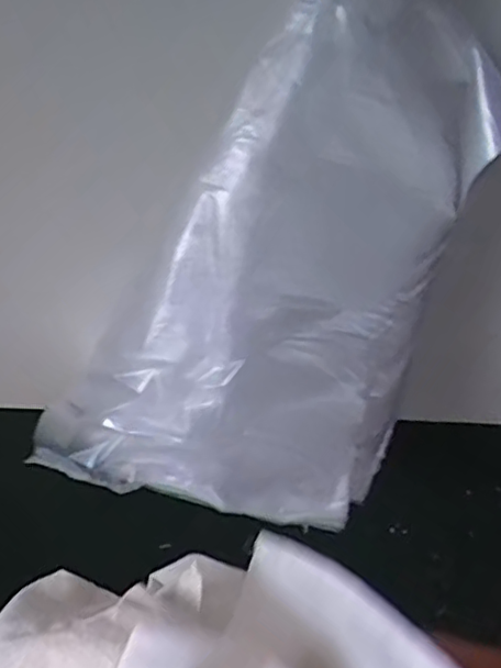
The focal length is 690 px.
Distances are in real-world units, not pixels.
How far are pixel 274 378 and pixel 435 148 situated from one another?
211mm

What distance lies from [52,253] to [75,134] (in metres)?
0.132

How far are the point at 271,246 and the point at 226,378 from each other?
0.102m

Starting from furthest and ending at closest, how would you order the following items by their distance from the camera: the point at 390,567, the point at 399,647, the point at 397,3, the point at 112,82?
the point at 390,567 → the point at 112,82 → the point at 397,3 → the point at 399,647

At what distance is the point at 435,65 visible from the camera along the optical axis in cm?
51.9

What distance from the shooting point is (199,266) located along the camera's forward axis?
0.502 m

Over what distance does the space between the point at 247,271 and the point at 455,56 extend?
0.225 metres

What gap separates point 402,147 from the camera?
1.649 ft

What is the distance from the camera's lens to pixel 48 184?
0.711 meters

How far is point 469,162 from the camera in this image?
21.61 inches

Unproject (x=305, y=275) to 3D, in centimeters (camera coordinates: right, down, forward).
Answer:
(4.1, -4.3, 50.5)

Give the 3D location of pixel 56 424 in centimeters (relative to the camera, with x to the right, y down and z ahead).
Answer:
(-16.8, 7.9, 59.7)

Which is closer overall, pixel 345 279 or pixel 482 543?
pixel 345 279

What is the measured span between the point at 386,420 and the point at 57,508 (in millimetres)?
418

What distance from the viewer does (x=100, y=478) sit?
56.9 cm

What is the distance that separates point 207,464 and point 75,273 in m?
0.297

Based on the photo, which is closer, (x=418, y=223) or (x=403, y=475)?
(x=418, y=223)

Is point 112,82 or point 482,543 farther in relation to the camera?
point 482,543

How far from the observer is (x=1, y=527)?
0.807 m

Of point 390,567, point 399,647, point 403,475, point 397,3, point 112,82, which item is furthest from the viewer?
point 390,567

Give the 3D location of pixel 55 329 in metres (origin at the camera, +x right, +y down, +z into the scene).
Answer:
(-0.218, -0.005, 0.773)

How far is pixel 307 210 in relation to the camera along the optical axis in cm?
49.8

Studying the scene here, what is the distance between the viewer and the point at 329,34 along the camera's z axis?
474 mm
